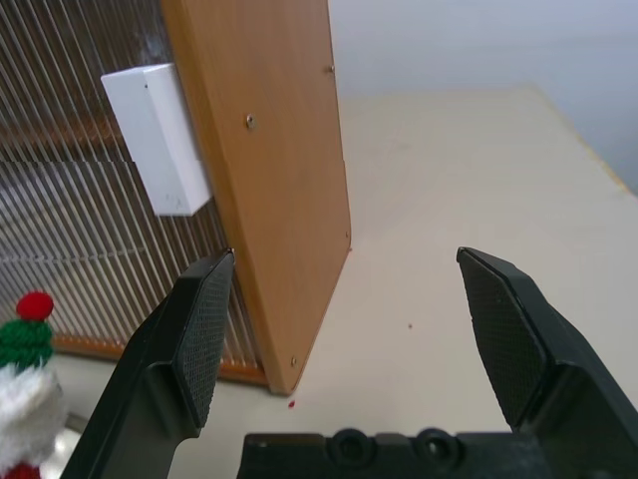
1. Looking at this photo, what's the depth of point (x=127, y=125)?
13.9 centimeters
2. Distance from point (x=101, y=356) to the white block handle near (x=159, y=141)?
18.9 centimeters
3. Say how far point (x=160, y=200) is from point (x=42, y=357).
8.5 centimeters
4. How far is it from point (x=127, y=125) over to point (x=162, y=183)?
2.3 centimeters
